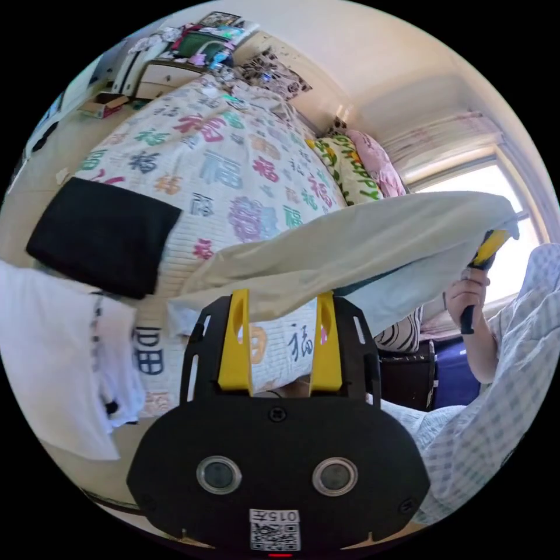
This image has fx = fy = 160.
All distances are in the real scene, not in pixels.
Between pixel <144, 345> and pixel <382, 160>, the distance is 1970 mm.
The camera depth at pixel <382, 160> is 1108 mm.
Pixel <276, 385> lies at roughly 421 mm from the camera.
